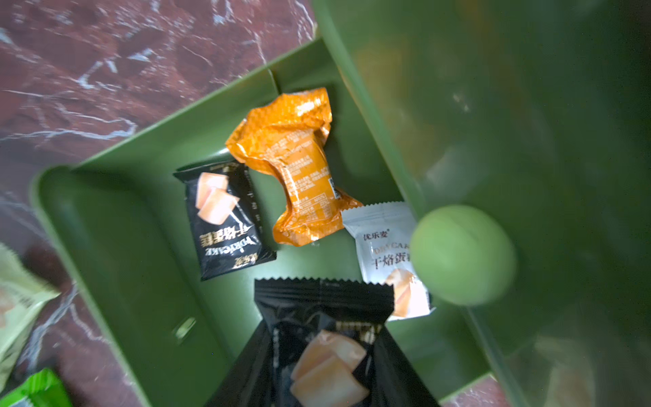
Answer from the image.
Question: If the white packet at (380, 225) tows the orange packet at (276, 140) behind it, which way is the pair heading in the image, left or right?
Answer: Right

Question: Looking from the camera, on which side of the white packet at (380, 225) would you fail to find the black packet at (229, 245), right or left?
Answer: Right

